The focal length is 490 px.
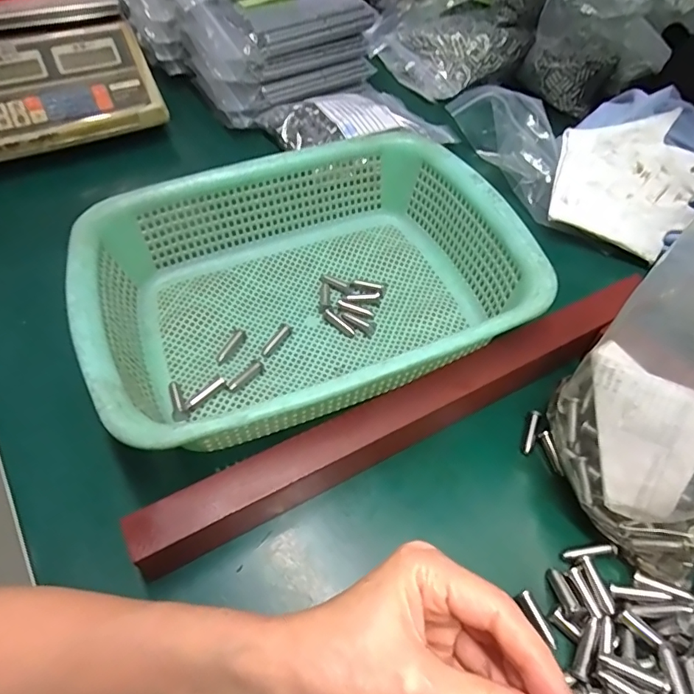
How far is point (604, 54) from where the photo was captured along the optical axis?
55.3cm

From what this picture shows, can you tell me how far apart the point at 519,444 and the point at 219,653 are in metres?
0.226

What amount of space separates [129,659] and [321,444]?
13.7 cm

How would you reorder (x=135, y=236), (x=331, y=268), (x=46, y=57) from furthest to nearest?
(x=46, y=57)
(x=331, y=268)
(x=135, y=236)

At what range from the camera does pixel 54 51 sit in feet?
1.602

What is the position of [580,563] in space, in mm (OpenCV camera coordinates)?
(135, 125, 283)

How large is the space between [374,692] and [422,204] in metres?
0.359

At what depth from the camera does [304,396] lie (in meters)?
0.264

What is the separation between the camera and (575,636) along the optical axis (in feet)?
0.853

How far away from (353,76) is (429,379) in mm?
435

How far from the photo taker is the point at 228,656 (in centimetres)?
19.5

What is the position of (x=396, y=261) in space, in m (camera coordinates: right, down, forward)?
(0.044, -0.075, 0.429)

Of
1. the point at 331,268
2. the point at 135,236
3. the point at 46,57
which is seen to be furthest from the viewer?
the point at 46,57

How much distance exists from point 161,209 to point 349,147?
15.9 cm

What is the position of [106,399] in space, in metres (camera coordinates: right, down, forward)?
(-0.127, 0.028, 0.258)

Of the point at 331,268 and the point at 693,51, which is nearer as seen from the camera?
the point at 331,268

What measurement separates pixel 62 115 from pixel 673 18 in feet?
2.147

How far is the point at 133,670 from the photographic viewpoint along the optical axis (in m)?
0.203

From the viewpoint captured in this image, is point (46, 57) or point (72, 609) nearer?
point (72, 609)

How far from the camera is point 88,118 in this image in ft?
1.605

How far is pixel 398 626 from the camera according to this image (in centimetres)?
18.6

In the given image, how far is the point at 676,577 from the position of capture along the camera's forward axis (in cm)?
26.9

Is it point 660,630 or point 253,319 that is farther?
point 253,319
